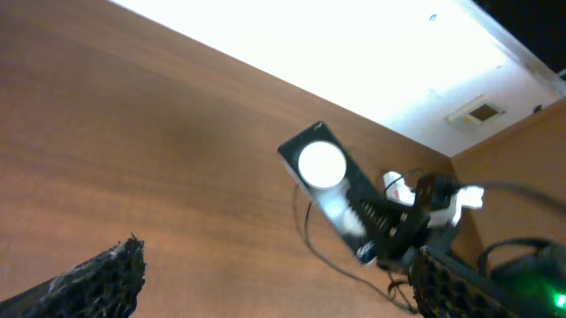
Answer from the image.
Looking through the camera, the spot at column 103, row 236 is about 403 mm away.
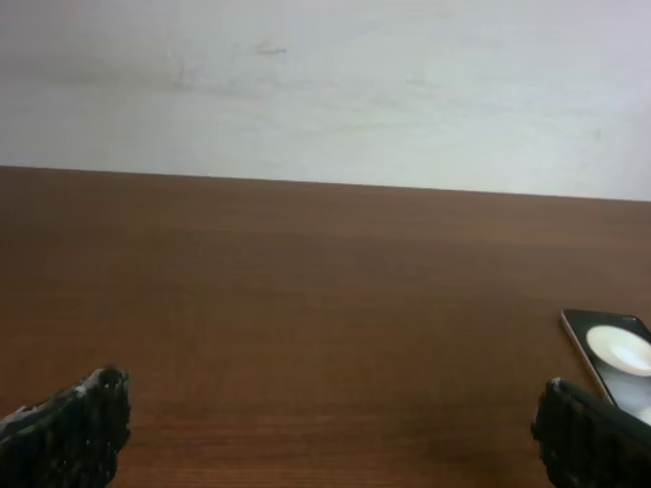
Looking through the camera, the spot at column 530, row 331 is about 377 mm away.
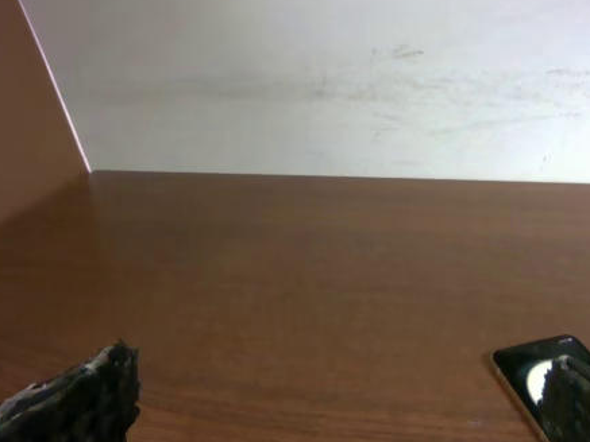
Looking through the camera, the spot at column 53, row 167 is about 693 mm away.
